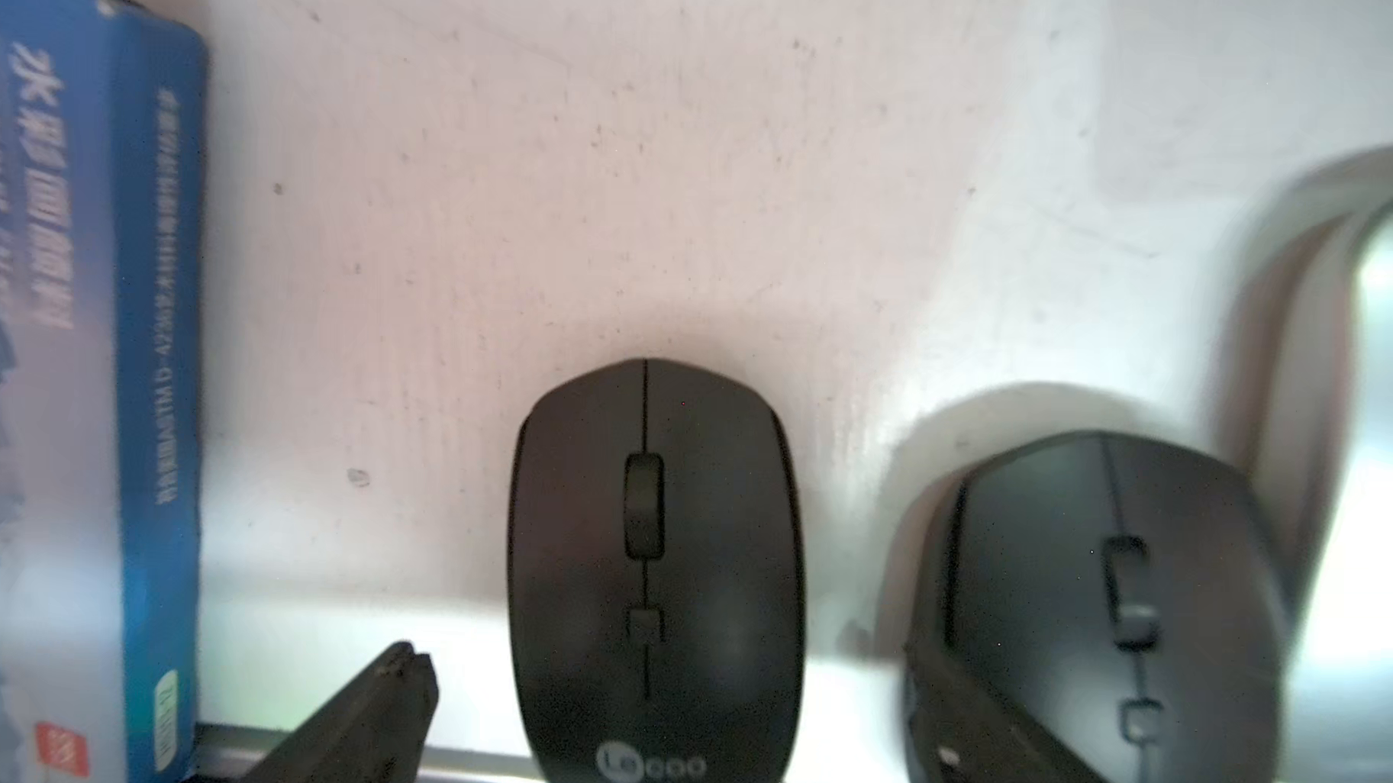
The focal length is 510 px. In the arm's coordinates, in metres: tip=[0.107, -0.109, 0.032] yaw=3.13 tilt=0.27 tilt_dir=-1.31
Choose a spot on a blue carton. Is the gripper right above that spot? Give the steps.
Blue carton: pixel (62, 407)
Going straight down, the gripper lands at: (661, 672)
Error right in the picture ≈ -0.124 m
Error up in the picture ≈ 0.044 m
Picture right, in the arm's axes = (cos(yaw), sin(yaw)) = (cos(3.13), sin(3.13)) = (-1.000, 0.012)
Picture up, in the arm's axes = (-sin(yaw), cos(yaw)) = (-0.012, -1.000)
Move = error right × picture right + error up × picture up = -0.124 × (-1.000, 0.012) + 0.044 × (-0.012, -1.000) = (0.123, -0.045) m
Goal = tip + move = (0.107, -0.109) + (0.123, -0.045) = (0.230, -0.154) m
Distance to move = √(0.123² + (-0.045)²) = 0.131 m
Lined up (within 0.02 m)? 0.131 ≥ 0.02, so no
